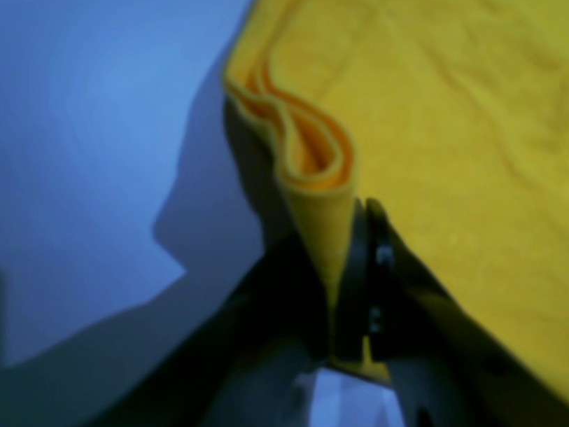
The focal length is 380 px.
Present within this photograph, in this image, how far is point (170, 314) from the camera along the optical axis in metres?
0.116

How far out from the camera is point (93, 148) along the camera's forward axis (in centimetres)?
11.6

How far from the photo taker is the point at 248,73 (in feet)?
0.408

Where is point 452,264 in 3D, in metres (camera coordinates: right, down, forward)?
(0.060, 0.018, 0.129)

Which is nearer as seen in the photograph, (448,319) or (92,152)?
(448,319)

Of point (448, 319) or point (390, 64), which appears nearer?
point (448, 319)

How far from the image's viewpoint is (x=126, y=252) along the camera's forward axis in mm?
115

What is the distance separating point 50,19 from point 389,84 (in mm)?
103

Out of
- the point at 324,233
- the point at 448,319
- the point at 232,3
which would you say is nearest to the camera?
the point at 448,319

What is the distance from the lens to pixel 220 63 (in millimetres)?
126

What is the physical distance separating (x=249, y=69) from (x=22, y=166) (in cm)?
6.8

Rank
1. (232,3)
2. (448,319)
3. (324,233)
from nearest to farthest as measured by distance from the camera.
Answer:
(448,319) → (324,233) → (232,3)

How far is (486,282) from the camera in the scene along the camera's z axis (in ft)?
0.425

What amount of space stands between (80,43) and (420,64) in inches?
4.23

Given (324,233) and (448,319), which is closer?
(448,319)

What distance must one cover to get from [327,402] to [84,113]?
0.113 metres

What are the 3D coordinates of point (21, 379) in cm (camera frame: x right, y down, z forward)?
(-6.8, 4.4, 10.8)

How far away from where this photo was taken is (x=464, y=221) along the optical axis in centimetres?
13.2

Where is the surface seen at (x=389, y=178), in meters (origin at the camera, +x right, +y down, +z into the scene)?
(0.037, -0.012, 0.131)

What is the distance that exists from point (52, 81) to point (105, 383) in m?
0.084

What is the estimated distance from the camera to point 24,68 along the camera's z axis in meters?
0.114

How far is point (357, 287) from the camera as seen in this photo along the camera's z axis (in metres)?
0.091

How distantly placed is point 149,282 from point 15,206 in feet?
0.128
